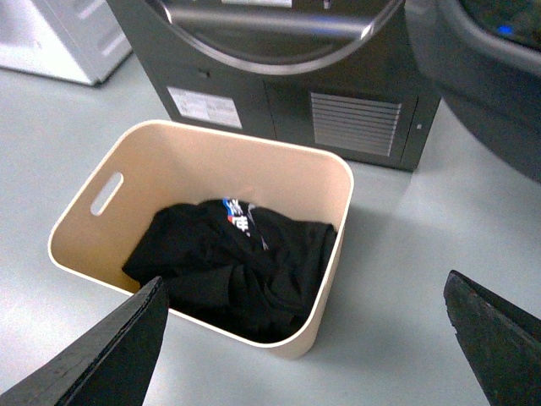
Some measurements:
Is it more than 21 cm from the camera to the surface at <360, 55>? Yes
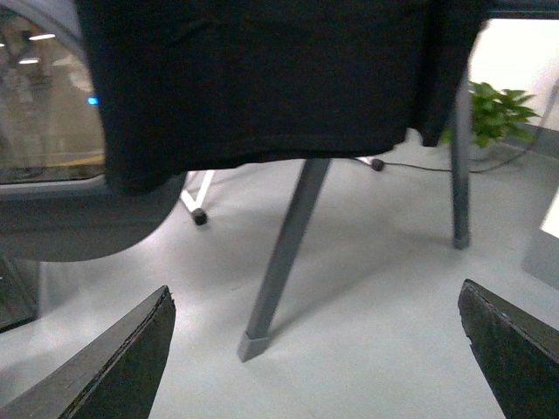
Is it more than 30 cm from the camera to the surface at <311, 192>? Yes
